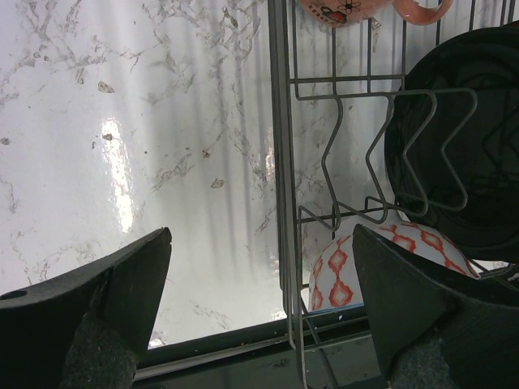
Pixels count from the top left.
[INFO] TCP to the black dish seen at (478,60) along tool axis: 11.0 cm
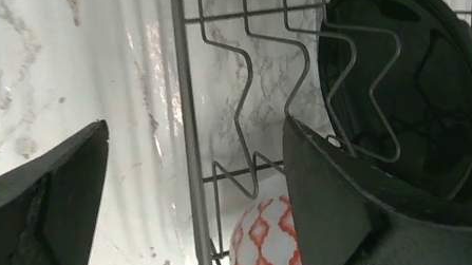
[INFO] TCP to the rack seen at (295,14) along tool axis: 15.1 cm
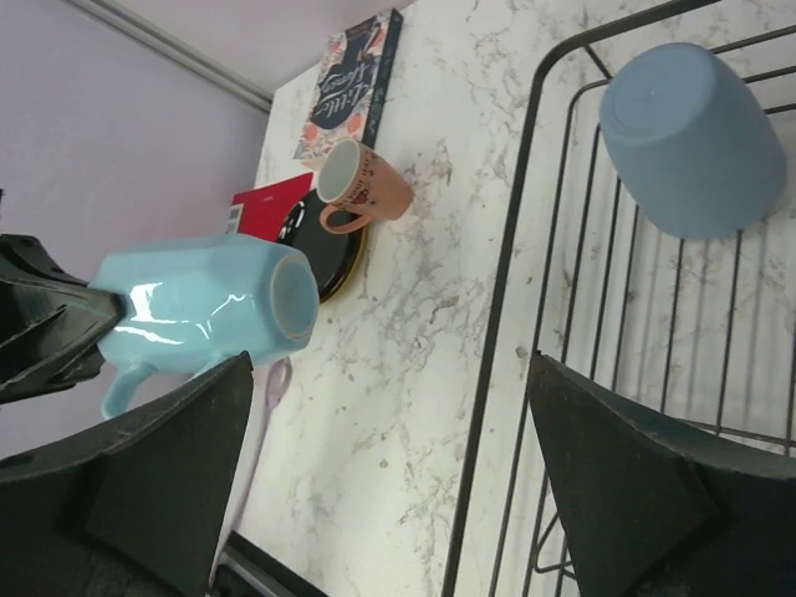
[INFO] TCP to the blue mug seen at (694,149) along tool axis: 11.6 cm
